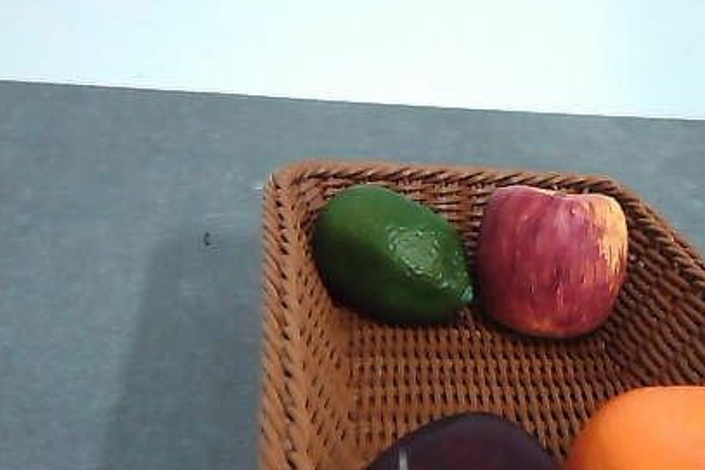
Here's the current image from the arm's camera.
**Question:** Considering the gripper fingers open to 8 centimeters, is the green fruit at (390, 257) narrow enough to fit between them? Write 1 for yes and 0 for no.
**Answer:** 1

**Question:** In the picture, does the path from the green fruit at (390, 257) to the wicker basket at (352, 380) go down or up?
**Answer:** Down

